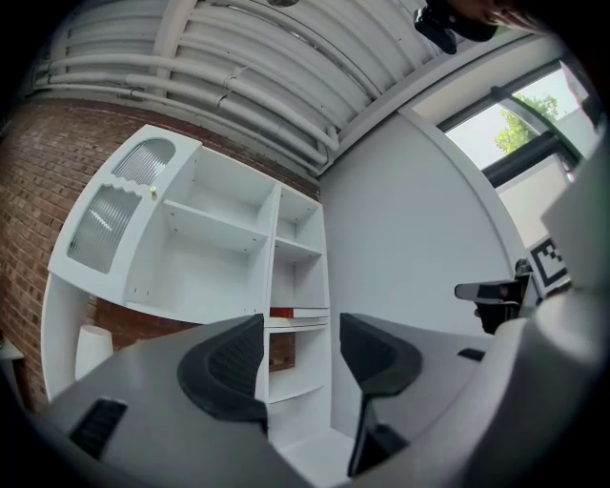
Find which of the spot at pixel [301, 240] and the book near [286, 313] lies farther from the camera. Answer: spot at pixel [301, 240]
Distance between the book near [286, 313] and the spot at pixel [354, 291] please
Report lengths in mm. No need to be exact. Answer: 584
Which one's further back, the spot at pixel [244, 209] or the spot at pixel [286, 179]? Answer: spot at pixel [286, 179]
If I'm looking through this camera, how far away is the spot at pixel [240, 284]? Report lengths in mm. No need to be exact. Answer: 628
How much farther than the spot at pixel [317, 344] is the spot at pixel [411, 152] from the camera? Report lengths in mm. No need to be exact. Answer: 186
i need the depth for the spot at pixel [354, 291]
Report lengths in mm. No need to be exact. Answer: 885
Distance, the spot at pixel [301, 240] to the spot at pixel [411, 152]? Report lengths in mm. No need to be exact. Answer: 959
